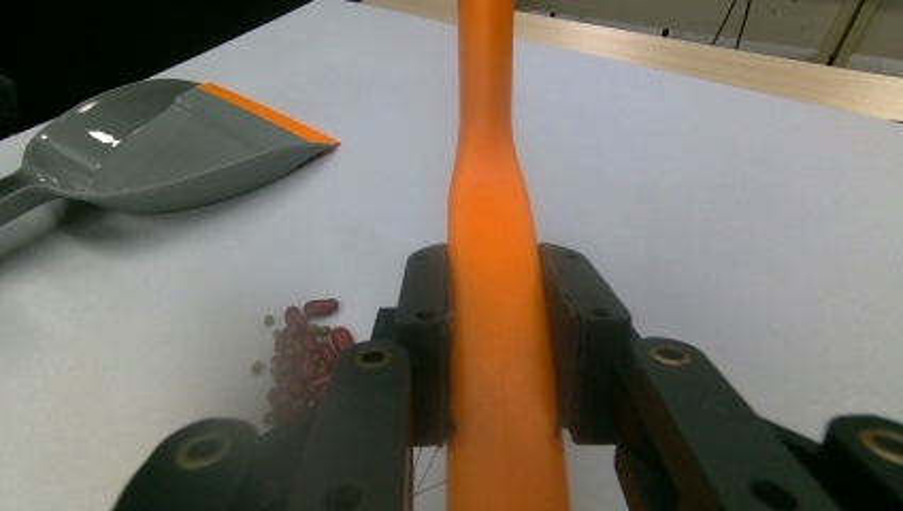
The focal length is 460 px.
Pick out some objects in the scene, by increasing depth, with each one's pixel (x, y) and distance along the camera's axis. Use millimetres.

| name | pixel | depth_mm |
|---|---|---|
| red bean | [290, 409] | 183 |
| red bean | [275, 397] | 188 |
| red bean | [294, 386] | 190 |
| red bean | [307, 369] | 194 |
| red bean | [282, 363] | 199 |
| red bean | [341, 339] | 202 |
| red bean | [309, 341] | 204 |
| red bean | [282, 343] | 205 |
| red bean | [294, 316] | 215 |
| red bean | [324, 307] | 216 |
| gray dustpan | [162, 145] | 336 |

